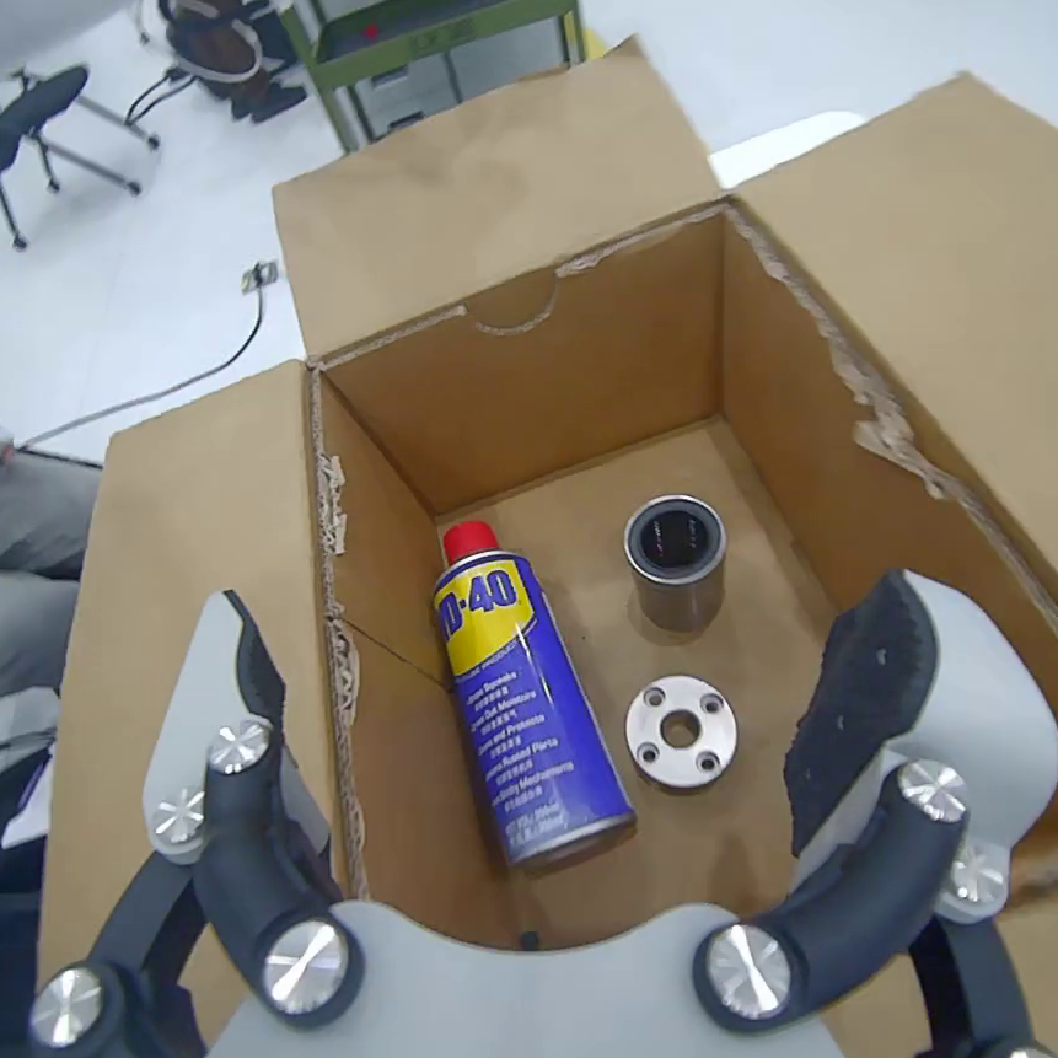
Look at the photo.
Turned a quarter turn clockwise, would the metal cylinder @ (x=675, y=540) sit above the red cap @ (x=472, y=535) in the picture? Format: JSON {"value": "no"}
Which direction, left or right, should a viewer glance to move from the metal cylinder @ (x=675, y=540) over to the red cap @ (x=472, y=535) in this picture? Format: JSON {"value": "left"}
